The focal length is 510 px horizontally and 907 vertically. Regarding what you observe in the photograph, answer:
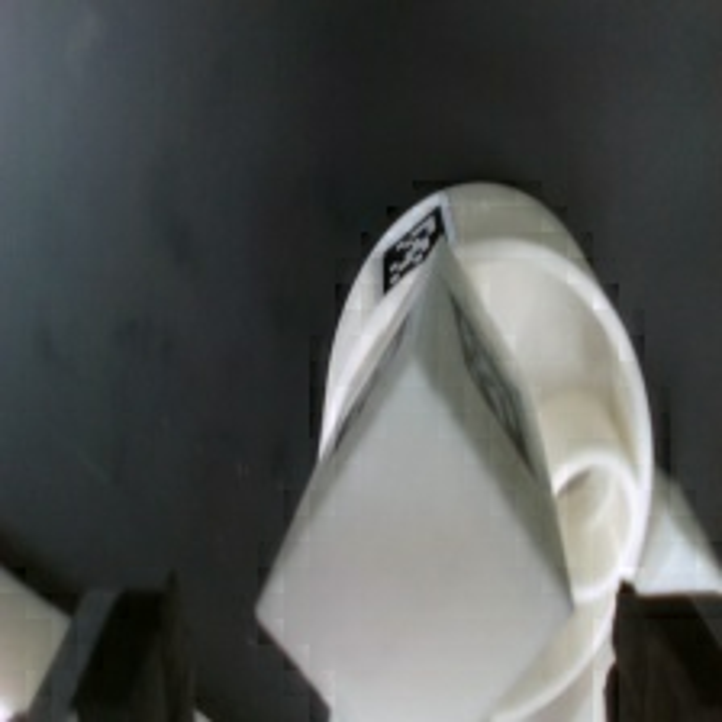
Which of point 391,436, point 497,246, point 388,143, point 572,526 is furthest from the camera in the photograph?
point 572,526

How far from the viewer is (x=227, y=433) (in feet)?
0.61

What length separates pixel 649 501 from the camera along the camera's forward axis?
0.518 ft

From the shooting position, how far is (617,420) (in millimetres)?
163

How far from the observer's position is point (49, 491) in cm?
19.3

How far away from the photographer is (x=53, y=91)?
0.520 ft

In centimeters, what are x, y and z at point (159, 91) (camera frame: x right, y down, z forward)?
(-6.4, -4.6, 15.8)

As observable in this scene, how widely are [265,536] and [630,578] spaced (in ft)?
0.42

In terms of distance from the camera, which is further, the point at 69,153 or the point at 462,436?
the point at 69,153

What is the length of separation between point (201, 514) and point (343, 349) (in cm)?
7.0

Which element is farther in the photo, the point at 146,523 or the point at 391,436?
the point at 146,523

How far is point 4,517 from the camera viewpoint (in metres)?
0.20

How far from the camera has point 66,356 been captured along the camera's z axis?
180 mm

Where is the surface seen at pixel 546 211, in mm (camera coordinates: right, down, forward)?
(59, -26, 166)

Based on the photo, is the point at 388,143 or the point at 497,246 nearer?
the point at 497,246

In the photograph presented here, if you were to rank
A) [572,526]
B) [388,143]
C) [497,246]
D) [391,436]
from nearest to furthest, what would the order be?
[391,436] < [497,246] < [388,143] < [572,526]

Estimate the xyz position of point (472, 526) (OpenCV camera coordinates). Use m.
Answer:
(0.016, 0.014, 0.076)

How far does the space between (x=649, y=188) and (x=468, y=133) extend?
5.9 cm

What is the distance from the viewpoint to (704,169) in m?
0.16

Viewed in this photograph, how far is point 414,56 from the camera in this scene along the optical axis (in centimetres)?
15.5

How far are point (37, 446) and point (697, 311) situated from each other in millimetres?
236

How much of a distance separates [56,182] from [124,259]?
24 mm

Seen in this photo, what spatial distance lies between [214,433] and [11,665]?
0.09 meters
